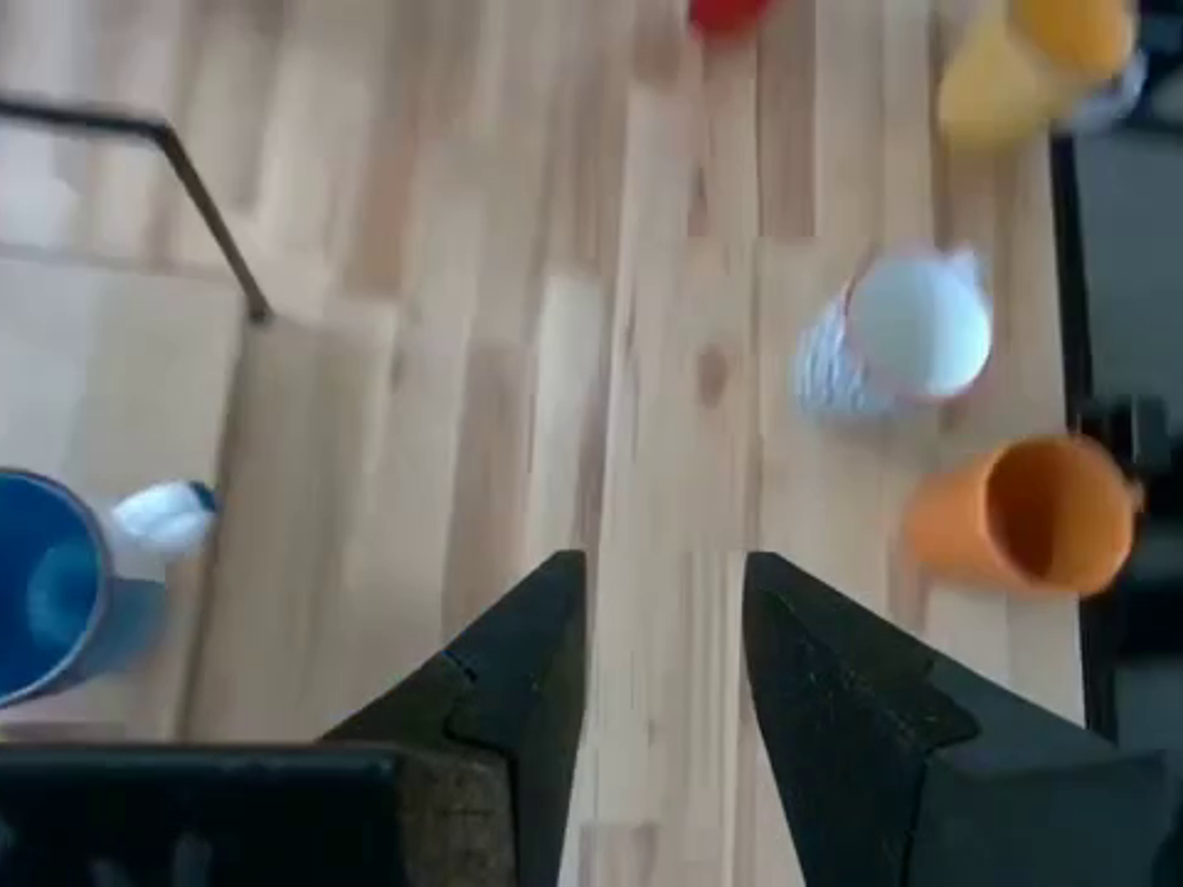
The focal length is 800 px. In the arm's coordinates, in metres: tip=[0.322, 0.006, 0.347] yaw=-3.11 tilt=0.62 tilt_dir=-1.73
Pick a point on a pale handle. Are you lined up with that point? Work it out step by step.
Pale handle: at (163, 516)
Where the gripper would land if it went straight down: (543, 644)
Gap right in the image ≈ -0.159 m
Gap up in the image ≈ 0.046 m
Image right, in the arm's axes = (cos(yaw), sin(yaw)) = (cos(-3.11), sin(-3.11)) = (-1.000, -0.032)
Image up, in the arm's axes = (-sin(yaw), cos(yaw)) = (0.032, -1.000)
Move = gap right · image right + gap up · image up = -0.159 · (-1.000, -0.032) + 0.046 · (0.032, -1.000) = (0.160, -0.041) m
Goal = tip + move = (0.322, 0.006) + (0.160, -0.041) = (0.482, -0.035) m
Length of the move = √(0.160² + (-0.041)²) = 0.165 m
Lined up (within 0.02 m)? 0.165 ≥ 0.02, so no
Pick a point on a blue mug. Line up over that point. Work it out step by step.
Blue mug: at (3, 580)
Where the gripper would land if it went straight down: (543, 644)
Gap right in the image ≈ -0.241 m
Gap up in the image ≈ 0.025 m
Image right, in the arm's axes = (cos(yaw), sin(yaw)) = (cos(-3.11), sin(-3.11)) = (-1.000, -0.032)
Image up, in the arm's axes = (-sin(yaw), cos(yaw)) = (0.032, -1.000)
Move = gap right · image right + gap up · image up = -0.241 · (-1.000, -0.032) + 0.025 · (0.032, -1.000) = (0.242, -0.017) m
Goal = tip + move = (0.322, 0.006) + (0.242, -0.017) = (0.564, -0.011) m
Length of the move = √(0.242² + (-0.017)²) = 0.243 m
Already lined up (within 0.02 m)? 0.243 ≥ 0.02, so no
